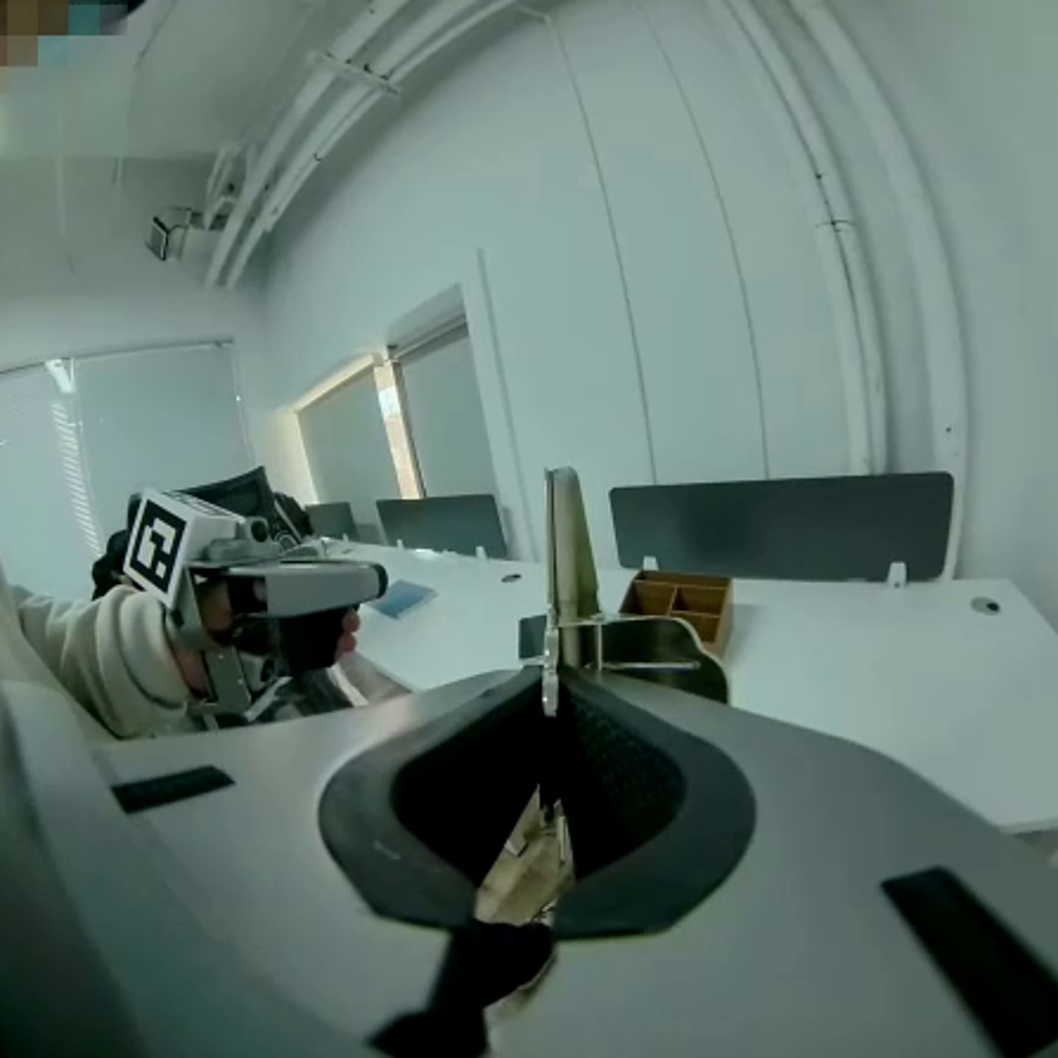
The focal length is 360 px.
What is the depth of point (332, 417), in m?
2.142
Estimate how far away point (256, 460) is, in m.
2.281
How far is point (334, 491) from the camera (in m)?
2.353
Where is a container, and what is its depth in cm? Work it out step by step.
Position in the image: (685, 597)
Endpoints: (626, 598), (729, 616)
Size in the image = √((729 − 626)² + (616 − 598)²) = 105 px
Actual size ≈ 20.1 cm
Distance = focal length × actual size ÷ size in the image = 360 × 20.1 ÷ 105 = 68.9 cm
